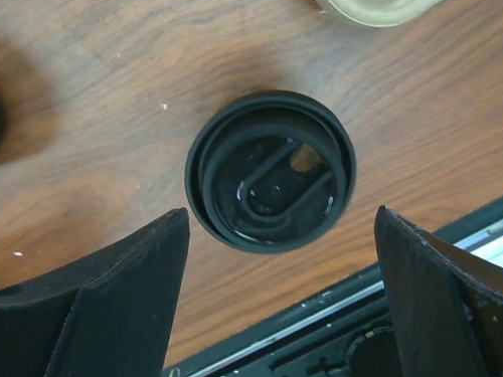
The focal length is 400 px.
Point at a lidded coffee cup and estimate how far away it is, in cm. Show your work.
Location: (269, 173)
Endpoints: (200, 222), (340, 123)
Size in pixels = sqrt((340 - 200)**2 + (222 - 123)**2) = 171 px
Real size ~ 8.8 cm
Depth = focal length * real size / size in pixels = 400 * 8.8 / 171 = 20.6 cm
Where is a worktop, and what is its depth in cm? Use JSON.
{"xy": [107, 41], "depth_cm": 25.8}
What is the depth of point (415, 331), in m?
0.104
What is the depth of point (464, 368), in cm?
7.6
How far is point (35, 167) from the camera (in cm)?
28.1
